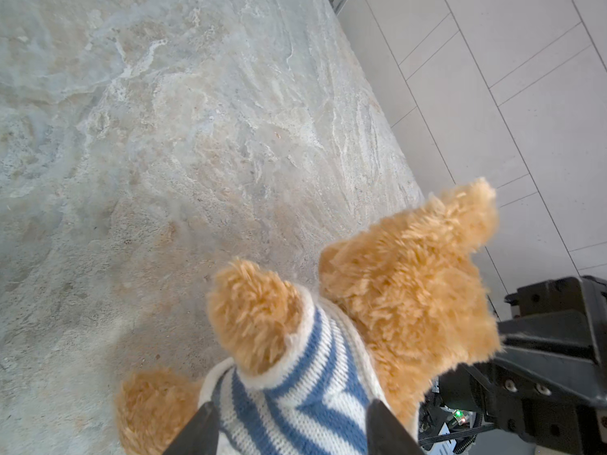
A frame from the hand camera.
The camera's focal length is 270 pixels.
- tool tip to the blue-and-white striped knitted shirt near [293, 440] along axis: 0.015 m
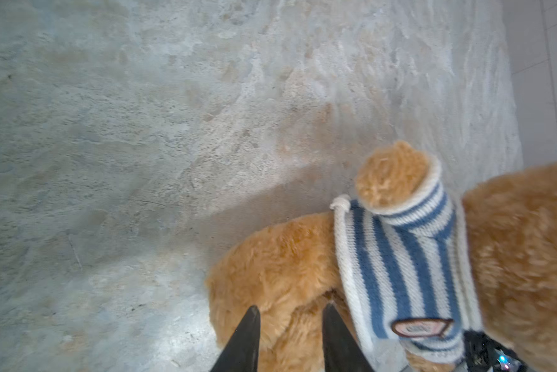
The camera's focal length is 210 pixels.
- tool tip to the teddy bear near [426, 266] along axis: 0.035 m
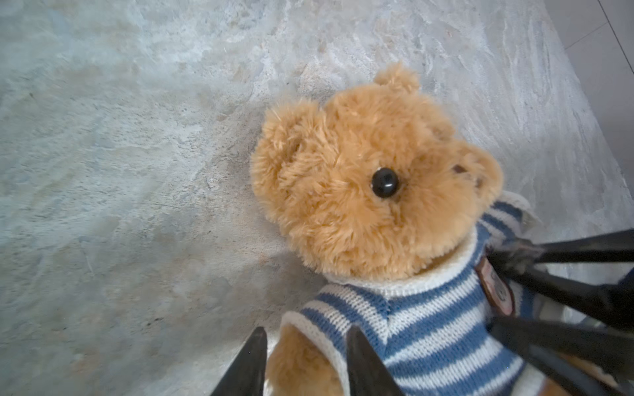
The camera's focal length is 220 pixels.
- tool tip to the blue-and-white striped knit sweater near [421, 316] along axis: 0.022 m
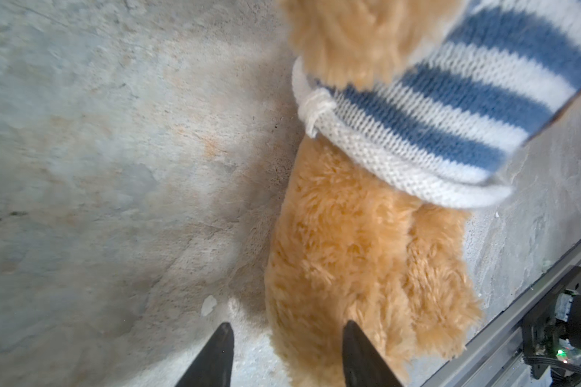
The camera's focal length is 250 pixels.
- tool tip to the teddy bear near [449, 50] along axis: 0.015 m
